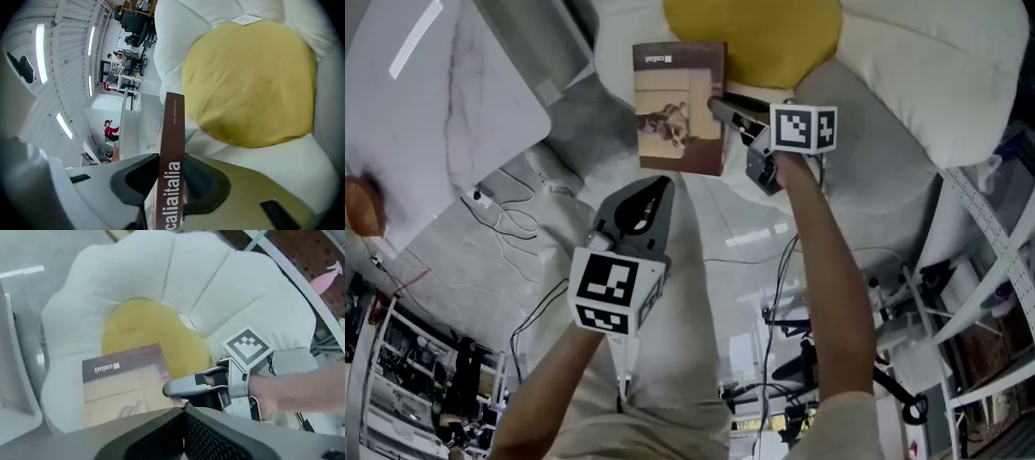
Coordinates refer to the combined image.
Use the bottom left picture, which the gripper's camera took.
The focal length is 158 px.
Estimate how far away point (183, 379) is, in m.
0.251
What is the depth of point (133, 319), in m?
0.461
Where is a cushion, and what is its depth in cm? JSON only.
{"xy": [142, 326], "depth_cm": 46.2}
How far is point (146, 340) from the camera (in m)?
0.439
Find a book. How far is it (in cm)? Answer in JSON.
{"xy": [124, 384], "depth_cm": 26.1}
